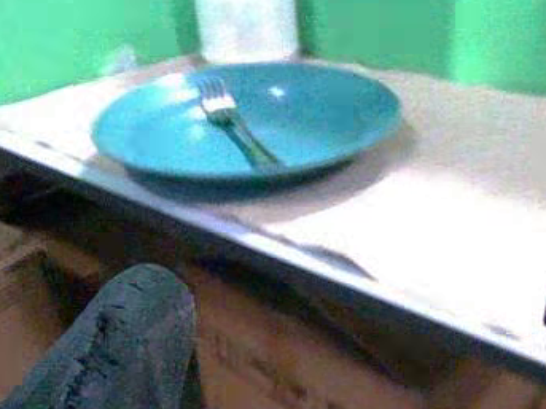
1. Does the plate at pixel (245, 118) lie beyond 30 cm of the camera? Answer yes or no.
yes
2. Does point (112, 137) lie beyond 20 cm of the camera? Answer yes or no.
yes
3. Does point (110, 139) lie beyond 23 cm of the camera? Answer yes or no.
yes
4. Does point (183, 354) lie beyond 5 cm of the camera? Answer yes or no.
yes
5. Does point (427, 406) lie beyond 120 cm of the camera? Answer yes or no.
no
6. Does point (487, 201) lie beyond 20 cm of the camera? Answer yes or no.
yes
